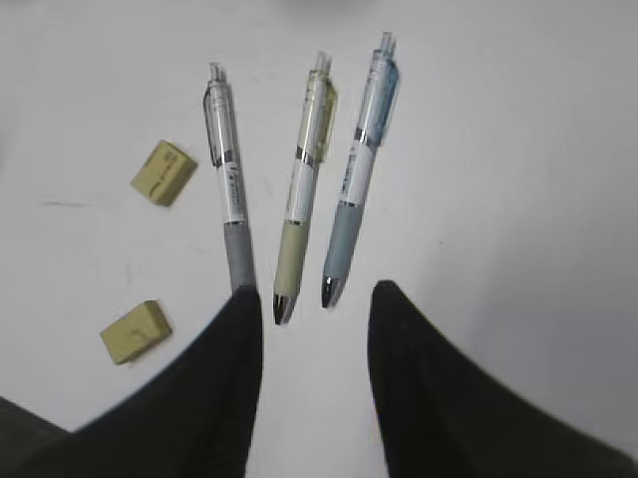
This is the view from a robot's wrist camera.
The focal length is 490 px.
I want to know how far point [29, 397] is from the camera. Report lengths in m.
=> 0.299
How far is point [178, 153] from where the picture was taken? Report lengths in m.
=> 0.284
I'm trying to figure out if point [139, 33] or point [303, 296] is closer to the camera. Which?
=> point [303, 296]
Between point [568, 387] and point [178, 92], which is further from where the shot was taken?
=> point [178, 92]
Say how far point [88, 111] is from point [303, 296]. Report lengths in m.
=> 0.186
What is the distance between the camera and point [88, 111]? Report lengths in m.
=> 0.316
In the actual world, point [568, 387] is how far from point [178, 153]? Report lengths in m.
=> 0.235
